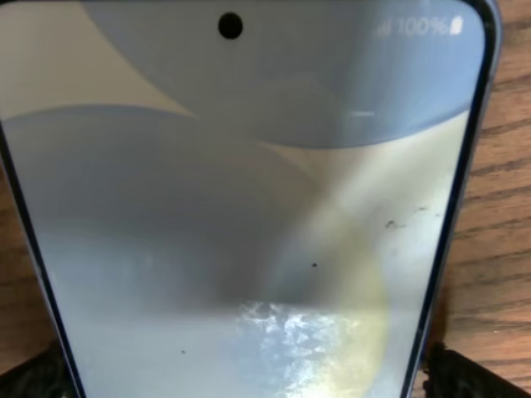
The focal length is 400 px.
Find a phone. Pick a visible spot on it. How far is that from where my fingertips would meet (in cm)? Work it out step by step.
Where the fingertips would meet: at (252, 366), depth ≈ 9.5 cm
Phone: at (235, 135), depth ≈ 6.5 cm
Ahead = object depth - fingertip depth = 6.5 - 9.5 = -3.0 cm
Right of the fingertips ≈ -0.3 cm
Down from the fingertips ≈ -4.8 cm
Distance = sqrt(ahead^2 + right^2 + down^2) = sqrt((-3.0)^2 + (-0.3)^2 + (-4.8)^2) = 5.7 cm
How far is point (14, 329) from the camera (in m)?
0.09
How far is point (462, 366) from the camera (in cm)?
8.5
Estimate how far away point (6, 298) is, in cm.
8.6
